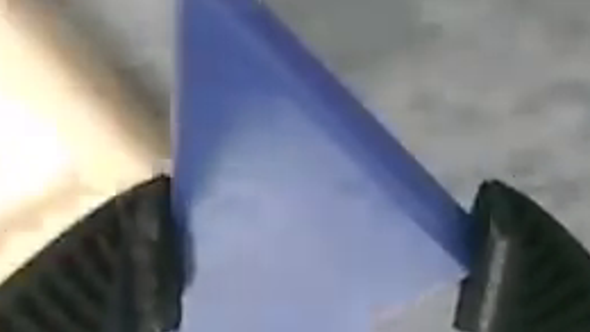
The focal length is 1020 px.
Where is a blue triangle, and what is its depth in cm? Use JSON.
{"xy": [277, 187], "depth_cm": 11.5}
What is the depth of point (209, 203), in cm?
11.7
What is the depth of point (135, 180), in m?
0.147
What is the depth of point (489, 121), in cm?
15.0
